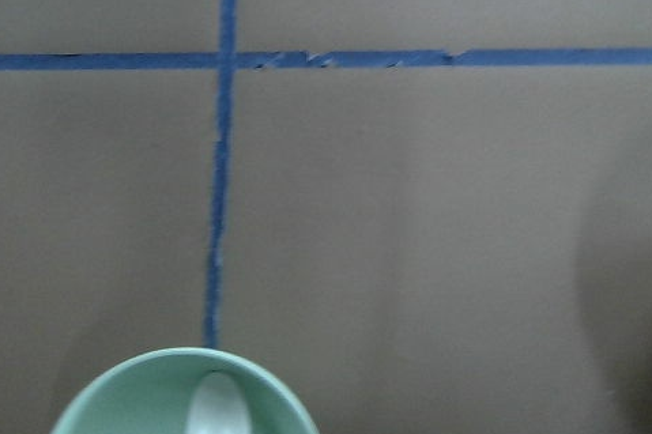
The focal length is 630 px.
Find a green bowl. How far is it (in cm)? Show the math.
Position in the image: (74, 433)
Opposite edges: (61, 416), (311, 416)
Apparent size = 311 - 61 = 250 px
Real size ≈ 11.6 cm
Depth = focal length * real size / apparent size = 630 * 11.6 / 250 = 29.2 cm
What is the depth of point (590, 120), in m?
0.352
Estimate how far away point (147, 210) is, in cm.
36.2
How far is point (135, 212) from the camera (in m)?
0.362
